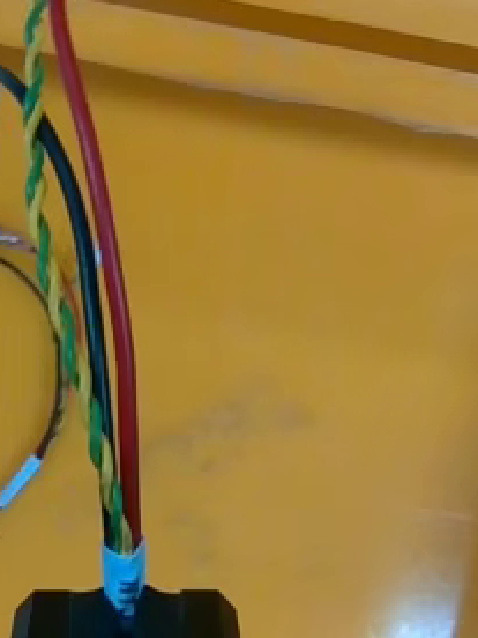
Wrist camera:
### Which is nearest the camera out of the point at [462, 88] and the point at [275, 588]?
Going with the point at [462, 88].

### Less than 700 mm from the camera: is that where the point at [266, 320] is? Yes or no?
yes

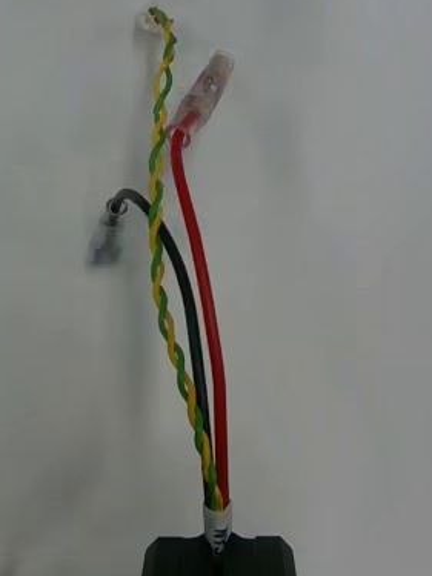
### Less than 87 mm from the camera: is that where the point at [368, 298] is? Yes or no?
no

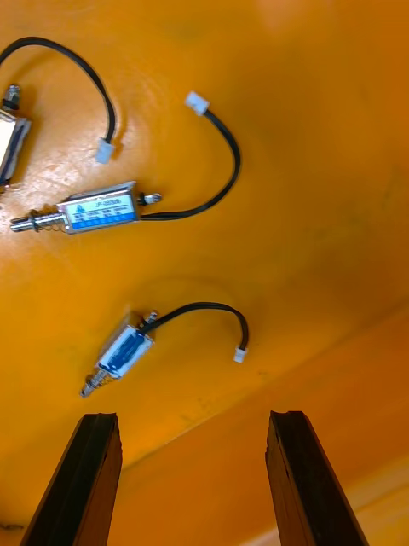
### Less than 90 mm from the camera: is that where the point at [66, 304] is? Yes or no?
no

